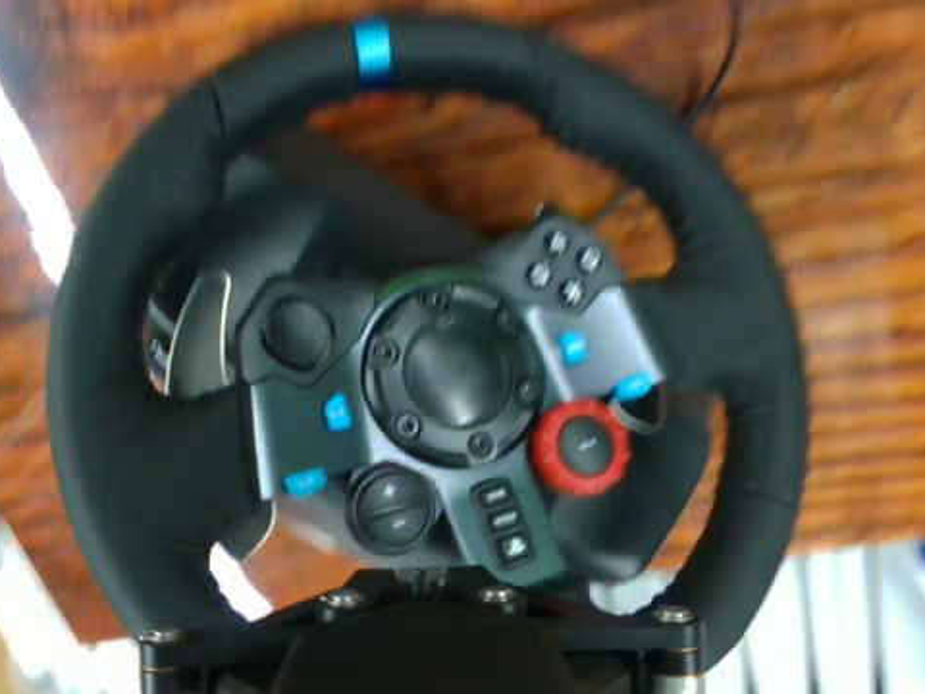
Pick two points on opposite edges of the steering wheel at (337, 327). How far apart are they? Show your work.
Real size ≈ 26.8 cm
Edge pixels: (54, 310), (800, 355)
Apparent size = √((800 - 54)² + (355 - 310)²) = 747 px
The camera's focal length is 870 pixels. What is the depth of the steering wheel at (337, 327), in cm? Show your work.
Depth = focal length × real size / apparent size = 870 × 26.8 / 747 = 31.2 cm
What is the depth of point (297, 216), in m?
0.384
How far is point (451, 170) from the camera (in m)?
0.452
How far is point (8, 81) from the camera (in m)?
0.471
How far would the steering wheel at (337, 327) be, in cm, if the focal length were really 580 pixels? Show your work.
Depth = focal length × real size / apparent size = 580 × 26.8 / 747 = 20.8 cm
